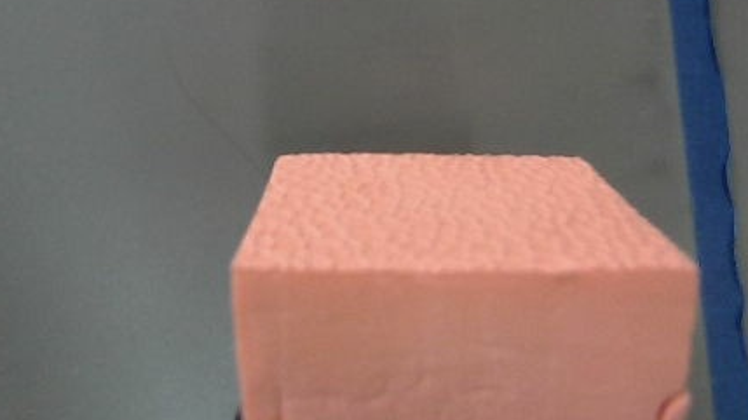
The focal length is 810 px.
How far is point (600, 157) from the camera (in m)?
0.180
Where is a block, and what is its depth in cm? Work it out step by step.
Location: (466, 326)
Opposite edges: (236, 343), (689, 343)
Size in pixels = 689 − 236 = 453 px
Actual size ≈ 6.1 cm
Depth = focal length × actual size / size in pixels = 810 × 6.1 / 453 = 10.9 cm
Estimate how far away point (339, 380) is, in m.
0.107
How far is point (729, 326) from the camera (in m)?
0.183
